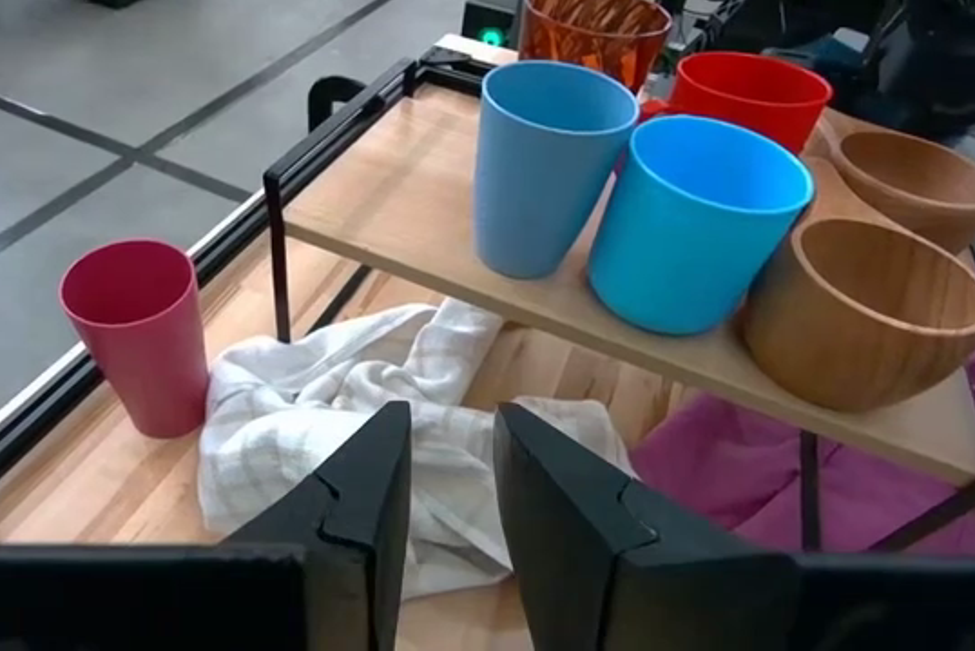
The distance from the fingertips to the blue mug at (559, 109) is 0.271 m.
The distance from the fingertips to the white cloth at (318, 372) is 0.345 m.
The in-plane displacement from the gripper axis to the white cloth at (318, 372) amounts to 0.079 m left and 0.127 m down.
